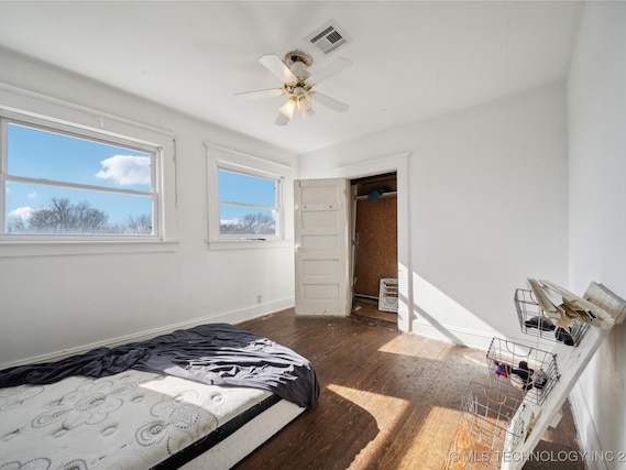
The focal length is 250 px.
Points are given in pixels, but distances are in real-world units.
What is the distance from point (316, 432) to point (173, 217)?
2518 millimetres

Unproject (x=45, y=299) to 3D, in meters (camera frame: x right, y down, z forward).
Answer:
(-2.29, 0.56, 2.02)

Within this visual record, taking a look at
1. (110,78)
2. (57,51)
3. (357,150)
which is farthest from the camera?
(357,150)

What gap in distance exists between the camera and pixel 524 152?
260 centimetres

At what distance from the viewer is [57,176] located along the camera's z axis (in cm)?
215

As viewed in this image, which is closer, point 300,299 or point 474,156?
point 474,156

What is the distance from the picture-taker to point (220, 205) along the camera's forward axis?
3.41m

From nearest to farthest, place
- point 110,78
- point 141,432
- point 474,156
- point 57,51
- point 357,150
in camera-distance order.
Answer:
point 141,432, point 57,51, point 110,78, point 474,156, point 357,150

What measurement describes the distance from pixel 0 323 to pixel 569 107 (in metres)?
5.00

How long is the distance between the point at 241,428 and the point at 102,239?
2.20 meters

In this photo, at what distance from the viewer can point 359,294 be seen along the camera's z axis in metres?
4.82

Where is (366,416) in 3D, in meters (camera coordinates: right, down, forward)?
(0.35, 1.21, 1.71)

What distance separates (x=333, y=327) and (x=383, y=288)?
133 cm

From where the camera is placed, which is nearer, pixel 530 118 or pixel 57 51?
pixel 57 51

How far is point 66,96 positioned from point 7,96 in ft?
1.25

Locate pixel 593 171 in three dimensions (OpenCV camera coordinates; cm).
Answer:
(159, -36, 155)

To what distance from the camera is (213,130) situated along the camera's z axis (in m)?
3.25

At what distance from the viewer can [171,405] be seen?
4.46 feet

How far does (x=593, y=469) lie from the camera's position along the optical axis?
128cm

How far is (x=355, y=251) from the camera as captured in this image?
488cm

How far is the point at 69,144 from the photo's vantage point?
2239 mm

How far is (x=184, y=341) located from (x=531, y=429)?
2.35 meters

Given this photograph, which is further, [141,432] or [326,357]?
[326,357]
